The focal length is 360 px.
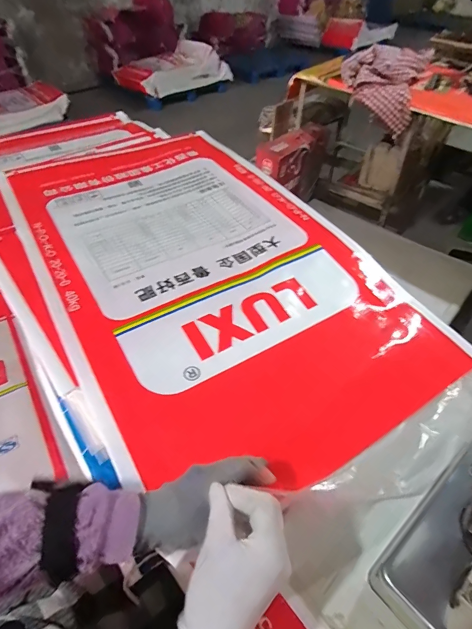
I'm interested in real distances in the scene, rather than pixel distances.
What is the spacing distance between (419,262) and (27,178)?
53.88 inches

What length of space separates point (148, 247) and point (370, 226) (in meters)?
1.135

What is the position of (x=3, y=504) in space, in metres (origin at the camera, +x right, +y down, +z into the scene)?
(-0.188, 0.153, 0.292)

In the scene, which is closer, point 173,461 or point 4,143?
point 173,461

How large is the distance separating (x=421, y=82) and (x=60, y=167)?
1348 millimetres

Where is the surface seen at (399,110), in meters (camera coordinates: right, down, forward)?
(0.608, -0.759, 1.349)

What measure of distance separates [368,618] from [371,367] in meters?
0.311

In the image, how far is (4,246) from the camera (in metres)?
0.688

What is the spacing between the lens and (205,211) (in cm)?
77.5

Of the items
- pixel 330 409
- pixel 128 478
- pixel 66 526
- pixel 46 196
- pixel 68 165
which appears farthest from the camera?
pixel 68 165

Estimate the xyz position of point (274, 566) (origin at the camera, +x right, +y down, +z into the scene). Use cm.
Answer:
(3.0, 19.8, 28.4)

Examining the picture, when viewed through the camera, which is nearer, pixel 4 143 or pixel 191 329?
pixel 191 329

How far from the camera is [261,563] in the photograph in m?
0.282

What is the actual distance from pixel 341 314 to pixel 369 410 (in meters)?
0.170

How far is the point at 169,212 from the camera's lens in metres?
0.780

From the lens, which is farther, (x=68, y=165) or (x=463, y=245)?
(x=463, y=245)

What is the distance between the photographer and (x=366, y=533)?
42.3cm

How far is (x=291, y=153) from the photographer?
1.432m

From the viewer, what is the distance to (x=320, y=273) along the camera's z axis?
0.664 metres

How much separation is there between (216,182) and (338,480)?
2.232ft

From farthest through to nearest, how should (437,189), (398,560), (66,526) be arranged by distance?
(437,189)
(398,560)
(66,526)

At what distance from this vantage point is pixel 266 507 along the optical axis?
12.08 inches

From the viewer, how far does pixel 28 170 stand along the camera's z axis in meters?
0.857
